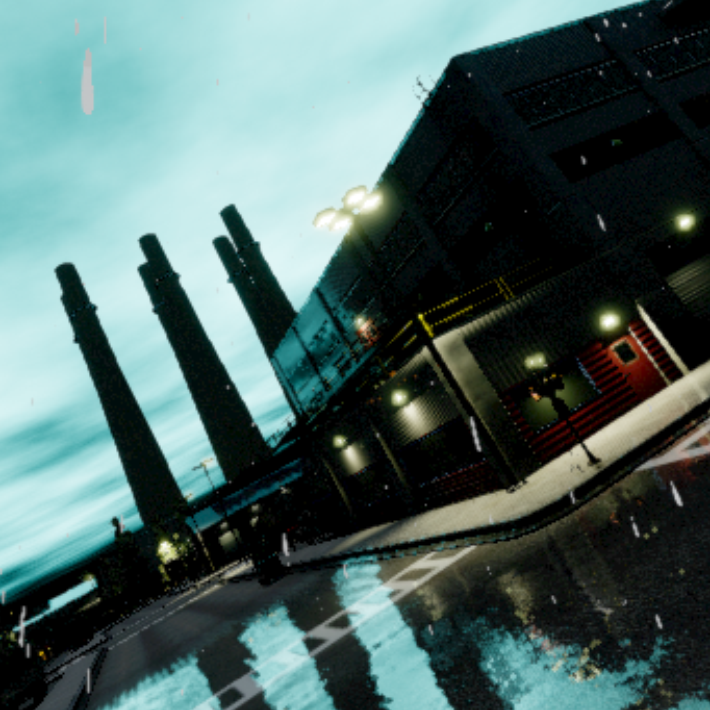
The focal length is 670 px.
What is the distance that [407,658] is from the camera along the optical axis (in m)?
11.7

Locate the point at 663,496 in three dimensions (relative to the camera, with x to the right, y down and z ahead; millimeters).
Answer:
(5231, 2257, 12794)

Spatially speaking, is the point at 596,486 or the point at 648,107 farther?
the point at 648,107

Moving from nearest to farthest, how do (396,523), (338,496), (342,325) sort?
(396,523) < (338,496) < (342,325)

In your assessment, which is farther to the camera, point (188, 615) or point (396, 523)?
point (188, 615)

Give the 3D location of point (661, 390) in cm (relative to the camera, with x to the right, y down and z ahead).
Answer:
(1031, 89, 2463)

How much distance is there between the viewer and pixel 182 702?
1853 centimetres

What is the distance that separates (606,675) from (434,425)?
17459 mm

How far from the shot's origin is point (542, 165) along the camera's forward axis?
2612 centimetres

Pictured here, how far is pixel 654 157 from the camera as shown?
1118 inches

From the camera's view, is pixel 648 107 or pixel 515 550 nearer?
pixel 515 550

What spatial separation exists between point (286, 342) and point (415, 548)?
3875cm

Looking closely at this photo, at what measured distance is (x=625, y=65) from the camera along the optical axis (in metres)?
29.6

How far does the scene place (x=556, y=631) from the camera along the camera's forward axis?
9.43m

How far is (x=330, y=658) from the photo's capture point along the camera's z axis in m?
14.5

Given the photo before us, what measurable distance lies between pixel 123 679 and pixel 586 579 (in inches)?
1051

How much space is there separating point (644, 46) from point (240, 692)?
30.9 metres

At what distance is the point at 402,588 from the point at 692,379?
1193cm

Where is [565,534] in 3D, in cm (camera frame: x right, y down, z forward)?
(388, 319, 1396)

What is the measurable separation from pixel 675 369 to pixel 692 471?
1277 centimetres

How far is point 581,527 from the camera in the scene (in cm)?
1373

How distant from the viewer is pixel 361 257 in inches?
1616

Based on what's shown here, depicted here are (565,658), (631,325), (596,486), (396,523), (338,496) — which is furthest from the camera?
(338,496)
